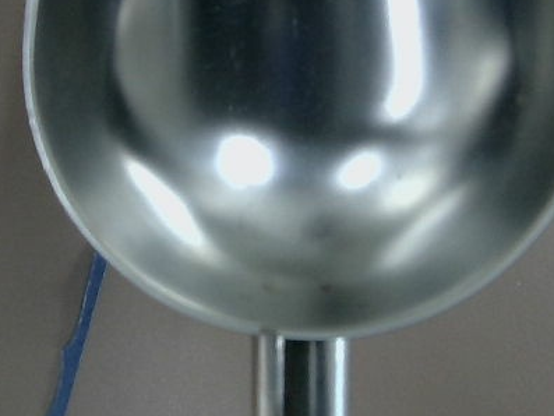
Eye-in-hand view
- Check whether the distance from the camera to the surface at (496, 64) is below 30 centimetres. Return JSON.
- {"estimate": true}
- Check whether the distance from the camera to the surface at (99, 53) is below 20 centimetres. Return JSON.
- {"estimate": true}
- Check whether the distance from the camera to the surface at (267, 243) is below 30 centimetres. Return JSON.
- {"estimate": true}
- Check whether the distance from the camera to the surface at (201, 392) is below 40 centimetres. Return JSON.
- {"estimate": true}
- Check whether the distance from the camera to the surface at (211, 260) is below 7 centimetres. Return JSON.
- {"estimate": false}
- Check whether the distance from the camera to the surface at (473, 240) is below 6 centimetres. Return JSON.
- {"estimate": false}
